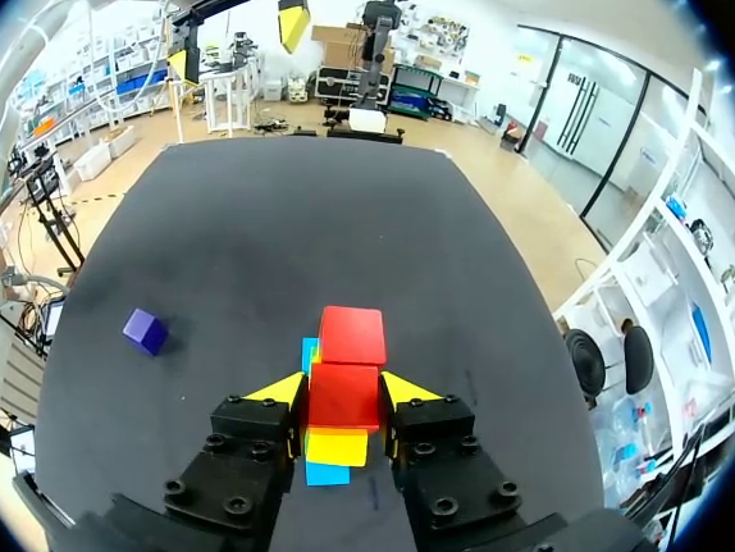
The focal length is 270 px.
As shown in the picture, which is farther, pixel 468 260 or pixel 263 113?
pixel 263 113

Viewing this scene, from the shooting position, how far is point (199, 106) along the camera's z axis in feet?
9.43

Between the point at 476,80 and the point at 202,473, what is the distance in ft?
15.91

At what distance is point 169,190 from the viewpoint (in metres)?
0.35

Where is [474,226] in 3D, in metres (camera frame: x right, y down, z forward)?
(0.175, -0.082, 0.415)

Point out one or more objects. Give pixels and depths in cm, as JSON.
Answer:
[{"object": "red cube", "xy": [346, 397], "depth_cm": 10.0}]

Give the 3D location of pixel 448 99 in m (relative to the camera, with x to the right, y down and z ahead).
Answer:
(1.341, -2.832, 3.542)

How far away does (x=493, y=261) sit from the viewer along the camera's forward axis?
14.38 inches

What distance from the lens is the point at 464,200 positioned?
462 mm

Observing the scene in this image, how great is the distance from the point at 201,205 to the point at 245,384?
277mm

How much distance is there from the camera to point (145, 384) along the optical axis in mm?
173

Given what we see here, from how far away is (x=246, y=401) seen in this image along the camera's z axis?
0.08 metres

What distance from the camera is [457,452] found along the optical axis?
2.48 inches

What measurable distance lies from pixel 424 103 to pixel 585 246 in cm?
283.8

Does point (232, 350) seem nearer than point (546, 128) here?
Yes

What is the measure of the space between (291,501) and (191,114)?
4.18 meters

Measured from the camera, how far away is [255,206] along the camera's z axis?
0.35 meters

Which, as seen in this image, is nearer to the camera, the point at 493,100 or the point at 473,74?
the point at 473,74
